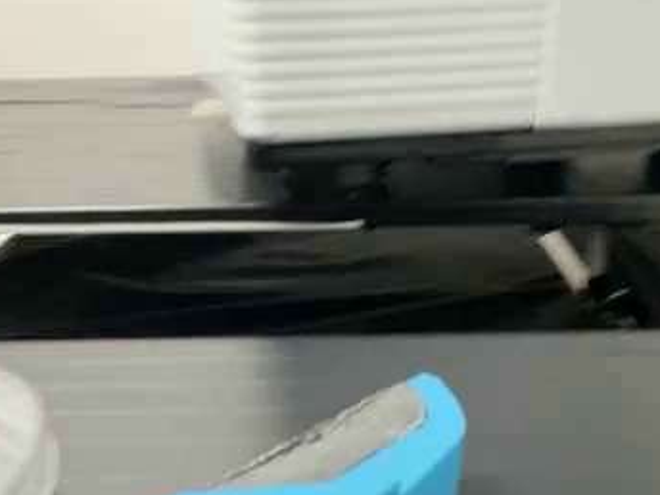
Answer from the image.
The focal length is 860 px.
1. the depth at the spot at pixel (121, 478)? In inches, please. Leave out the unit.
7.7
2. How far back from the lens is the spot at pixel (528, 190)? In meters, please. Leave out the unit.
0.446
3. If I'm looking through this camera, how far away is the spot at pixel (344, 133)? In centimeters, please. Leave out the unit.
36.5
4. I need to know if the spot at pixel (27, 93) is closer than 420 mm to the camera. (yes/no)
No
